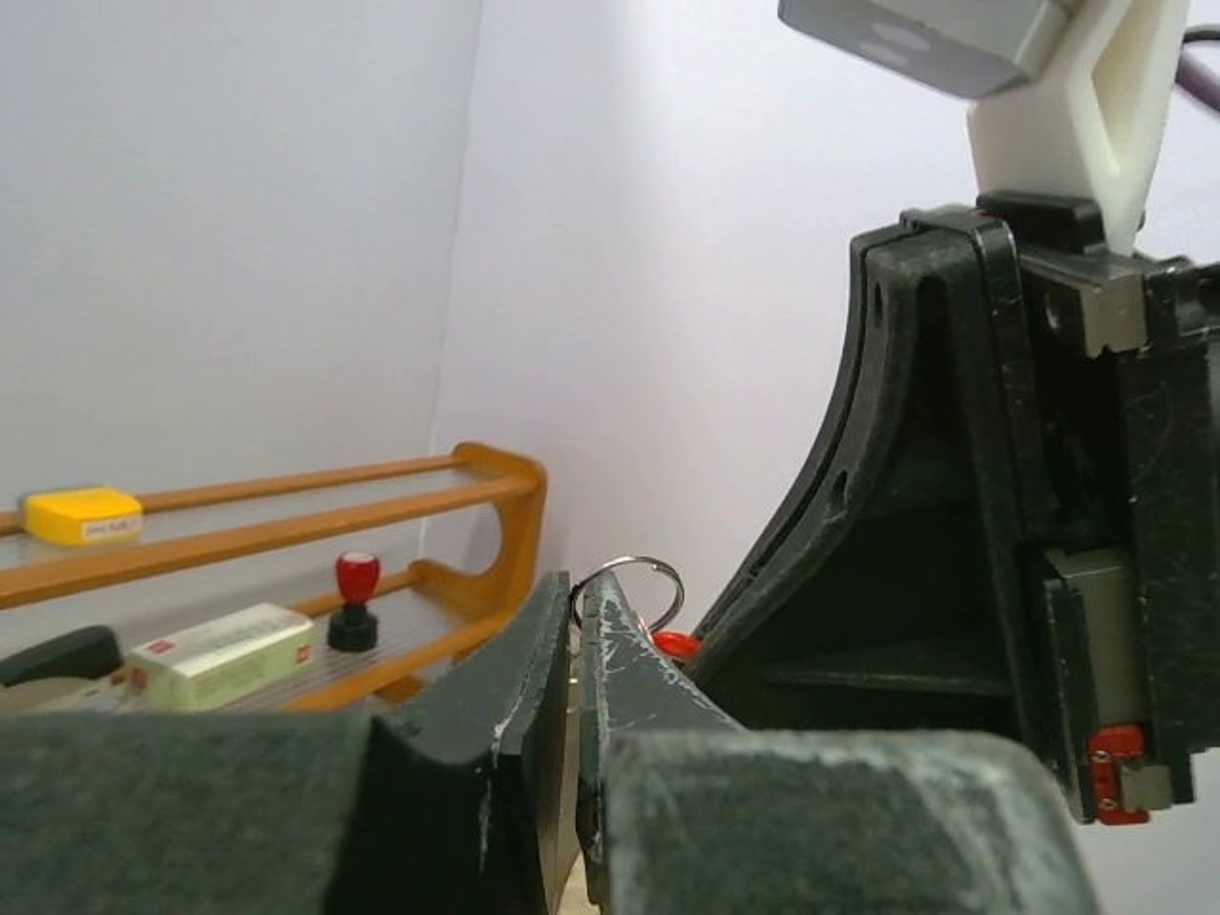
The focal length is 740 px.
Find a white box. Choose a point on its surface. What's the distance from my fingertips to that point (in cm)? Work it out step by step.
Where the fingertips would meet: at (578, 589), depth: about 14.8 cm
White box: at (201, 668), depth: about 47.9 cm
Forward = object depth - fingertip depth = 47.9 - 14.8 = 33.1 cm
Right of the fingertips: about -26.5 cm
Down from the fingertips: about 10.8 cm
Distance = sqrt(forward^2 + right^2 + down^2) = sqrt(33.1^2 + (-26.5)^2 + 10.8^2) = 43.8 cm
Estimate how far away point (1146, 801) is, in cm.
11.6
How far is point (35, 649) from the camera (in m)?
0.430
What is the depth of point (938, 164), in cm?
57.6
